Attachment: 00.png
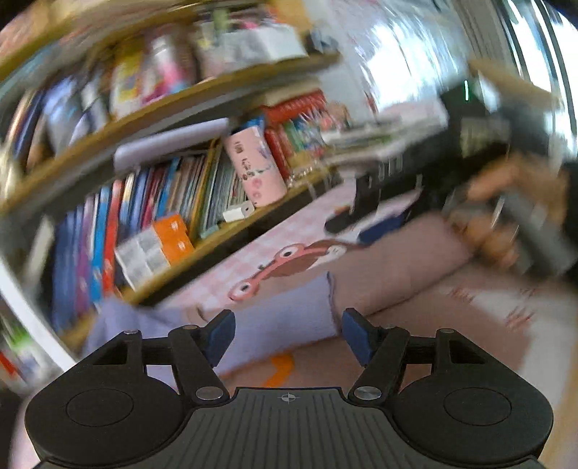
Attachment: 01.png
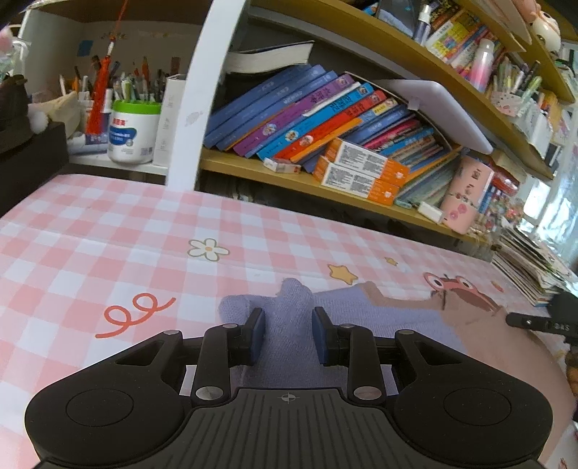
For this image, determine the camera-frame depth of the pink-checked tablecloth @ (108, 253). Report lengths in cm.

18.9

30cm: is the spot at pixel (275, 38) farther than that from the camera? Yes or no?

yes

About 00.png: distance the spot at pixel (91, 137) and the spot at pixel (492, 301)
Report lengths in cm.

58.7

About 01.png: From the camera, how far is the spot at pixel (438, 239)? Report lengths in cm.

52.9

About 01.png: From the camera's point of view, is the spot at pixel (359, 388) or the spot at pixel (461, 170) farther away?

spot at pixel (461, 170)

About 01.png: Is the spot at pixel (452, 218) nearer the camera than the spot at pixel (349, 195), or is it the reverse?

spot at pixel (349, 195)

